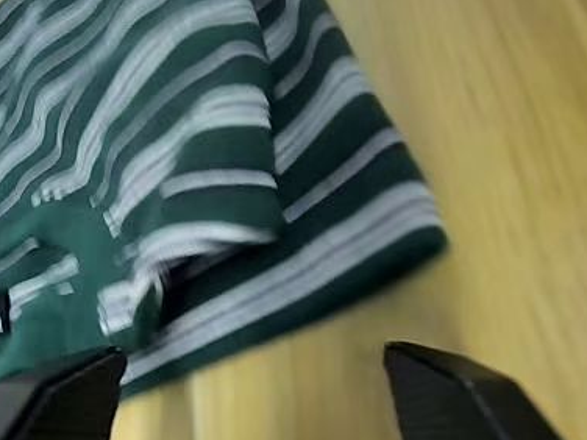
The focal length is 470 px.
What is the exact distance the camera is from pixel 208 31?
154mm

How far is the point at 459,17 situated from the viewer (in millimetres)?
144

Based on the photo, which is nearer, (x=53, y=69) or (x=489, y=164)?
(x=489, y=164)

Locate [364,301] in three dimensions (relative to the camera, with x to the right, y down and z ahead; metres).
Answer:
(0.018, 0.021, 0.120)

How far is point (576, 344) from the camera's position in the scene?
100 millimetres

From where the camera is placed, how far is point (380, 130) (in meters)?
0.130

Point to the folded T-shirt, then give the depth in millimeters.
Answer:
(110,161), 165 millimeters

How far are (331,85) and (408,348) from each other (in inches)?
3.21

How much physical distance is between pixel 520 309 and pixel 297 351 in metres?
0.052

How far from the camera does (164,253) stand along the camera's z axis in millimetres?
123

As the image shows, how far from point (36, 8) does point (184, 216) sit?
19.4 cm

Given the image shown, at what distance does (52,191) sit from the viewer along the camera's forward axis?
183 mm

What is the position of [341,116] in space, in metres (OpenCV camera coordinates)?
(0.012, -0.027, 0.136)

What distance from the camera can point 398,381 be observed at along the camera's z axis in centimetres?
8.9

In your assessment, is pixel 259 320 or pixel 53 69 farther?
pixel 53 69

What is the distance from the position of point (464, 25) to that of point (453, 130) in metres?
0.031

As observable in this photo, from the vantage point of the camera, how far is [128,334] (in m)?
0.133

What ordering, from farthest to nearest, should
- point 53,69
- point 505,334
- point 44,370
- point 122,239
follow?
point 53,69 > point 122,239 > point 505,334 > point 44,370
